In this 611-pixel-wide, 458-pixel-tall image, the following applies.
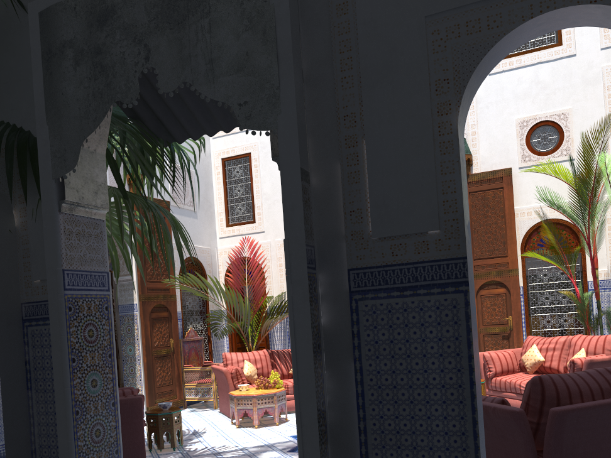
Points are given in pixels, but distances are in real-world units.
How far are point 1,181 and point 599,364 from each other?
4300 mm

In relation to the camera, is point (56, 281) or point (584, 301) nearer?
point (56, 281)

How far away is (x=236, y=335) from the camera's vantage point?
7714mm

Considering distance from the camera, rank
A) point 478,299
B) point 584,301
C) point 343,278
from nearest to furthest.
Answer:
point 343,278 < point 584,301 < point 478,299

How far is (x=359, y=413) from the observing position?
2072 mm

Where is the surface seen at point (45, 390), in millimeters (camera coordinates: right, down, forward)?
(-1343, 826, 2743)

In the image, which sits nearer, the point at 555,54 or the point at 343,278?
the point at 343,278

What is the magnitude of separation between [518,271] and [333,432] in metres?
4.65

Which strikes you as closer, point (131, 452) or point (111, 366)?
point (111, 366)

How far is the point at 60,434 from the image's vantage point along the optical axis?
230cm

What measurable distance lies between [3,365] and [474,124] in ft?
18.3

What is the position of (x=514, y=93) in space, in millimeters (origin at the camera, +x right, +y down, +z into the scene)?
(2345, -1497, 6513)

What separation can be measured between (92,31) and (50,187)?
2.20 feet

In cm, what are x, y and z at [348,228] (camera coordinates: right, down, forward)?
(17, 0, 218)

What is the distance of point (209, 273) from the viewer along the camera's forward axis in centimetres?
757

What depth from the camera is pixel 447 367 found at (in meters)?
1.97

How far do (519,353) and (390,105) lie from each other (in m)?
4.19

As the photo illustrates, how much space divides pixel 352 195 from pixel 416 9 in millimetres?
705

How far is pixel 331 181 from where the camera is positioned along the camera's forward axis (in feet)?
7.39

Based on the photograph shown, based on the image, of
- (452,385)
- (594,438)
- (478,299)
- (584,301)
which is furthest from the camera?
(478,299)

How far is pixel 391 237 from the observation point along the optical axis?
2.11 meters

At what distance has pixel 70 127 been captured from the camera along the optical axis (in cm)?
244

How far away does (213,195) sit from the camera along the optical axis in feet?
26.1
